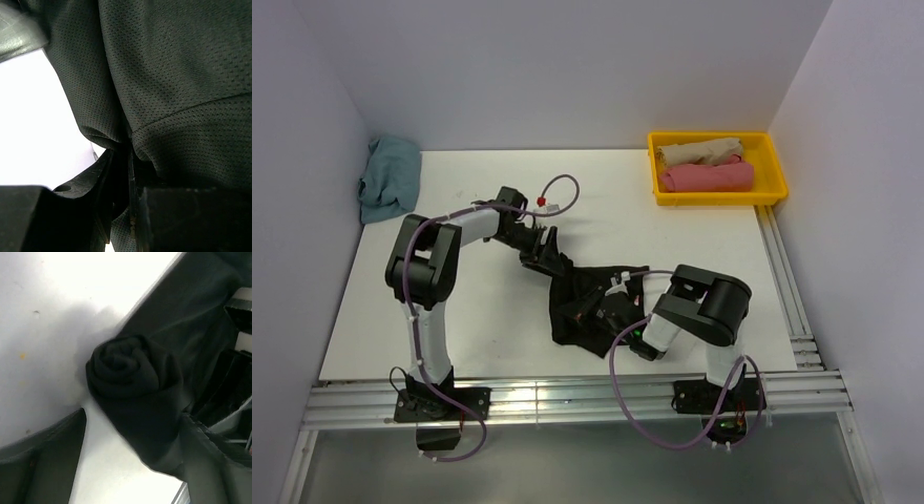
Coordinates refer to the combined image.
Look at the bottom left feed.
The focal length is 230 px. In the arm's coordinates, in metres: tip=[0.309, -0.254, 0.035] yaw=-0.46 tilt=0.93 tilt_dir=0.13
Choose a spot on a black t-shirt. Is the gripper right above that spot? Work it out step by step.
Black t-shirt: at (130, 373)
Where the gripper would land: (131, 416)
Gap right in the image ~ 0.000 m
Gap up in the image ~ 0.029 m
Image right, in the arm's axes = (cos(yaw), sin(yaw)) = (cos(-0.46), sin(-0.46)) = (0.896, -0.444)
Image up, in the arm's axes = (-sin(yaw), cos(yaw)) = (0.444, 0.896)
Move = gap right * image right + gap up * image up = 0.000 * (0.896, -0.444) + 0.029 * (0.444, 0.896) = (0.013, 0.026) m
Goal = tip + move = (0.309, -0.254) + (0.013, 0.026) = (0.322, -0.228) m
Distance to move = sqrt(0.013**2 + 0.026**2) = 0.029 m
Lined up (within 0.02 m)? 0.029 >= 0.02, so no
